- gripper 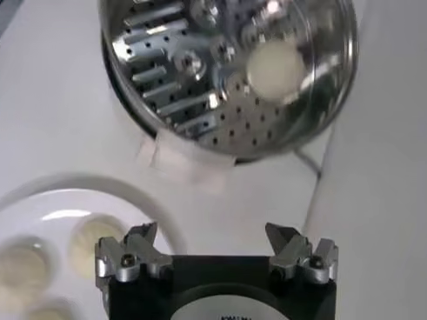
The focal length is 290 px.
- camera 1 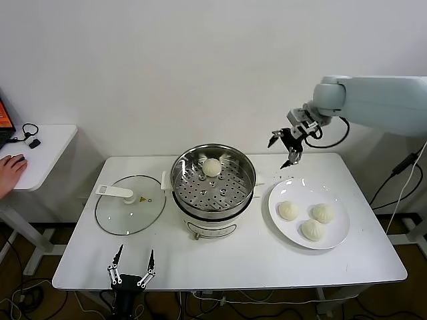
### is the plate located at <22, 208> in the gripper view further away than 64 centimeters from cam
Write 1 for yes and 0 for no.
0

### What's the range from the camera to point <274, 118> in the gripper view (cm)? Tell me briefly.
The camera is 39.0 centimeters from point <274, 118> in the gripper view.

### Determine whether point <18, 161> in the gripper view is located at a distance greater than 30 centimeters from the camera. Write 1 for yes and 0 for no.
1

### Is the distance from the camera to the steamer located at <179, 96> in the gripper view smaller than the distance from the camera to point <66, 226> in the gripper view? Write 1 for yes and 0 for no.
1

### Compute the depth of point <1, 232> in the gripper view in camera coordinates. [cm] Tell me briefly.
Somewhere near 37.2 centimeters.

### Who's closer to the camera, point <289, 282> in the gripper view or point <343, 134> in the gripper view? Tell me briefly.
The closer one is point <289, 282> in the gripper view.

